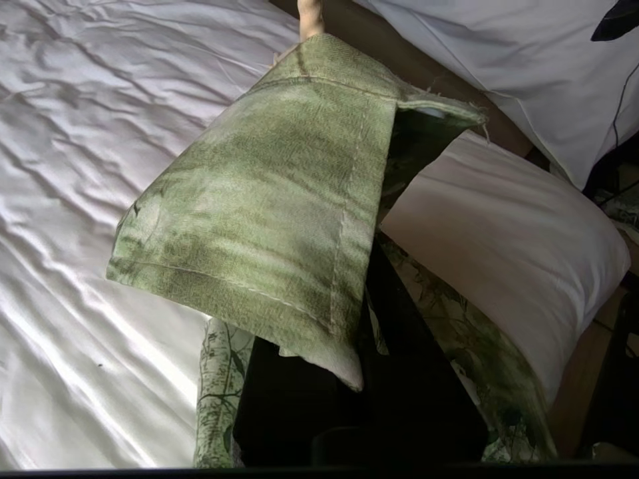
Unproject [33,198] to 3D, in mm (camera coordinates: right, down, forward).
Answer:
(-317, -45, 447)

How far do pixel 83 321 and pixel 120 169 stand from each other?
7.43 inches

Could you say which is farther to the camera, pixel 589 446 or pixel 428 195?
pixel 428 195

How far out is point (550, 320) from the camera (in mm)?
499

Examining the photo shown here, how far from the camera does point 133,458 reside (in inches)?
12.99

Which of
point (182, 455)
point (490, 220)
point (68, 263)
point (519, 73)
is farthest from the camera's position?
point (519, 73)

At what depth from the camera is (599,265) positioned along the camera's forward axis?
0.573m

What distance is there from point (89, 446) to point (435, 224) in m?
0.427

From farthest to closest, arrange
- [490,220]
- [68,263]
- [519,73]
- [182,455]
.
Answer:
[519,73] > [490,220] > [68,263] > [182,455]

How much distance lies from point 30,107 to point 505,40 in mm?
1047

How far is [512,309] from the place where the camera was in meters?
0.490

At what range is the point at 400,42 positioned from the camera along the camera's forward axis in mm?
1268

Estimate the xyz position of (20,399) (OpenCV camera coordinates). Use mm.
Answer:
(-255, 136, 341)

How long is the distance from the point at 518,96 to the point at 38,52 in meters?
1.079

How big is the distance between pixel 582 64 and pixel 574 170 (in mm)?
280

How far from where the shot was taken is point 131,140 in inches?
19.95

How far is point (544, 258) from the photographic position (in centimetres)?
53.4

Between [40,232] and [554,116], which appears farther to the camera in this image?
[554,116]

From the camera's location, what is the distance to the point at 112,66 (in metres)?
0.570

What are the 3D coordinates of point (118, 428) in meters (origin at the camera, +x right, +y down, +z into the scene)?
(-0.166, 0.156, 0.336)

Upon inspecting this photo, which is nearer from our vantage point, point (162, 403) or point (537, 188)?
point (162, 403)

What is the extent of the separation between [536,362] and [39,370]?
19.07 inches

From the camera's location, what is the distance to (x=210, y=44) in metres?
0.631
